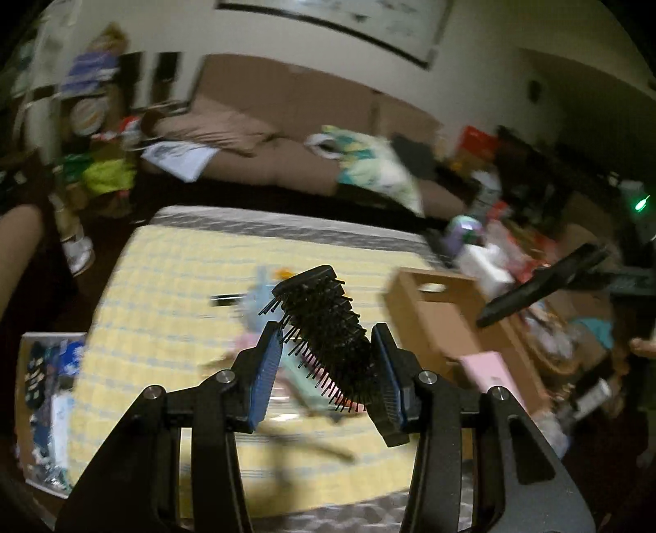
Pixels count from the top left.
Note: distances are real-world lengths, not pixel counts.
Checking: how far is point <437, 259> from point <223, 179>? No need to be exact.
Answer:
Approximately 34 inches
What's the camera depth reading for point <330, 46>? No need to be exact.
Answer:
Approximately 48 inches
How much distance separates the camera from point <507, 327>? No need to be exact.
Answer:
Approximately 16 inches
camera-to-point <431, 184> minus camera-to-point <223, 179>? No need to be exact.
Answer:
Approximately 24 inches
